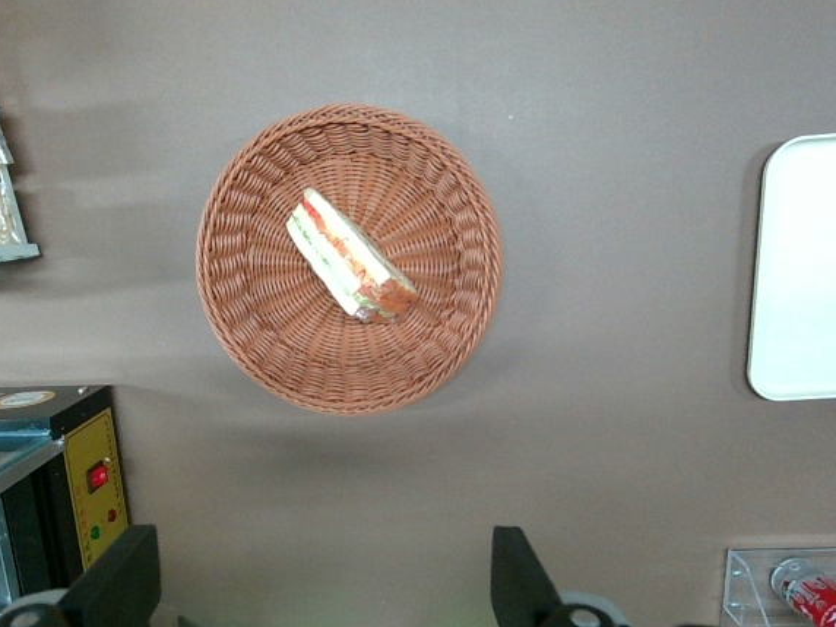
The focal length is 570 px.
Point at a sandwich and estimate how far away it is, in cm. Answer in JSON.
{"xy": [351, 259], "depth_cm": 48.5}
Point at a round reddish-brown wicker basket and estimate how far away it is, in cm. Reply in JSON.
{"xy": [268, 325], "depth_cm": 59.9}
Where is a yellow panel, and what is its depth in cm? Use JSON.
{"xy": [92, 485], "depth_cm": 59.5}
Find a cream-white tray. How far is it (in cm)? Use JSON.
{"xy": [800, 275], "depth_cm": 57.4}
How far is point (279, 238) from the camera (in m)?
0.58
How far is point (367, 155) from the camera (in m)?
0.56
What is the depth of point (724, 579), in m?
0.65
